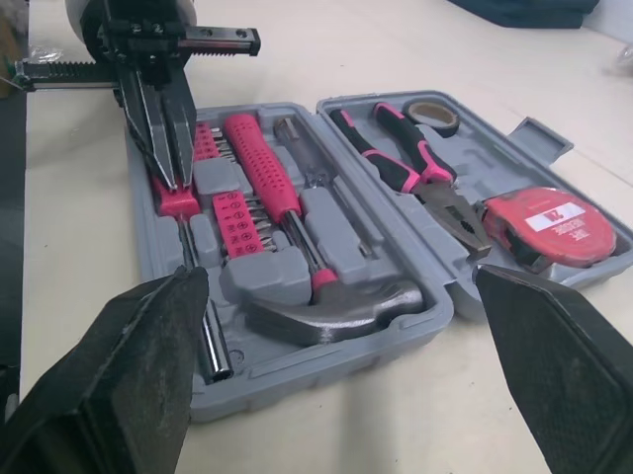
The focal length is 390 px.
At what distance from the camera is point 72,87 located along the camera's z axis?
0.671 ft

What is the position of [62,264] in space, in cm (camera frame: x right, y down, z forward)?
(-12.1, 1.2, 18.2)

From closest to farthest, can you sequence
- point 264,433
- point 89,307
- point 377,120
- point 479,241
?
point 264,433, point 89,307, point 479,241, point 377,120

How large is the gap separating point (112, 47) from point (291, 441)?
0.199 metres

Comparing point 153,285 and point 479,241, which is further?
point 479,241

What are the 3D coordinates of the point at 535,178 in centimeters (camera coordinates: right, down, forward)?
(14.5, -4.0, 25.4)

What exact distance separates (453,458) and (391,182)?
0.147 metres

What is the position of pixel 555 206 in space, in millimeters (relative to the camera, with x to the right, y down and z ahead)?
(134, -18, 216)

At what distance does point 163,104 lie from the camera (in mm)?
201

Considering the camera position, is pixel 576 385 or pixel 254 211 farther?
pixel 254 211

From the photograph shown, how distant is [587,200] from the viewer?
0.749 ft

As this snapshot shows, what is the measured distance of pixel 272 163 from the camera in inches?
8.81

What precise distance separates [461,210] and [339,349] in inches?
4.56

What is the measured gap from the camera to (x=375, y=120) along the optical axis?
30.1cm

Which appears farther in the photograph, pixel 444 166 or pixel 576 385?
pixel 444 166

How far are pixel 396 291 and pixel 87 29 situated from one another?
207 mm

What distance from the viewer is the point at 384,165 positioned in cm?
23.9

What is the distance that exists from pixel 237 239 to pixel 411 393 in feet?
0.333

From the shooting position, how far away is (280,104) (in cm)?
27.4

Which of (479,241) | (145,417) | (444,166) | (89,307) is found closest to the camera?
(145,417)

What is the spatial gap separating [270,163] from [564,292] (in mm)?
177

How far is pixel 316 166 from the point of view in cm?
23.8

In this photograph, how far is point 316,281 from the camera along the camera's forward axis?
170mm
